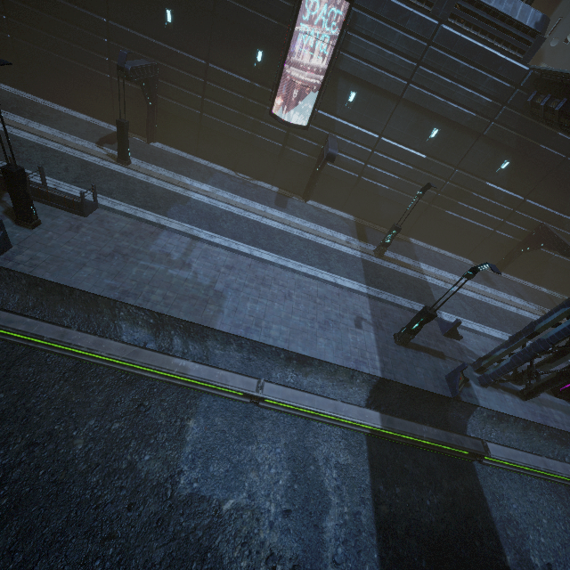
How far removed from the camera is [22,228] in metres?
11.6

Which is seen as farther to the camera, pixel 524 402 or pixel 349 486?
pixel 524 402

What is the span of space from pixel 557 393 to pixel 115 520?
67.9 ft

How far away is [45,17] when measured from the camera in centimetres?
1689

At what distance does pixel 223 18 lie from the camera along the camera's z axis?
16.3 metres

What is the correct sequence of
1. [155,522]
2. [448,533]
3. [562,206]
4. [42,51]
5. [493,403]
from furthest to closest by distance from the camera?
1. [562,206]
2. [42,51]
3. [493,403]
4. [448,533]
5. [155,522]

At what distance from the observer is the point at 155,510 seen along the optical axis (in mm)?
7836

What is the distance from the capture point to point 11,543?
663 cm

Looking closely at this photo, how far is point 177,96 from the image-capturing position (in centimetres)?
1891

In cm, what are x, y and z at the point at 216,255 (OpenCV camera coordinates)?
(-345, -151, 1443)

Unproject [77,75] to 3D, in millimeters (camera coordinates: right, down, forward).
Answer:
(-13625, -13741, 18672)

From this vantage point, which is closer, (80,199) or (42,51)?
(80,199)

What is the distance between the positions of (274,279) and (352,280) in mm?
4976

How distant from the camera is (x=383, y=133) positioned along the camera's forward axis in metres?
19.3

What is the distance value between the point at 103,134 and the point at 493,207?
93.5ft

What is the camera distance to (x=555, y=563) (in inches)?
408

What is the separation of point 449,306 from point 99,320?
19154 millimetres

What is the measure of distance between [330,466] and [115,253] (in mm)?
12106

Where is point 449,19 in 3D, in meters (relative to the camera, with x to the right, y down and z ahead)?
(8.95, -14.49, 15.53)

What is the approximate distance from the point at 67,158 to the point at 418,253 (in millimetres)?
24062

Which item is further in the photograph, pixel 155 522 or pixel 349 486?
pixel 349 486

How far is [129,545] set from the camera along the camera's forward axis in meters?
7.23

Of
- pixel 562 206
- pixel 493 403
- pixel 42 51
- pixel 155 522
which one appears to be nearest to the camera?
pixel 155 522
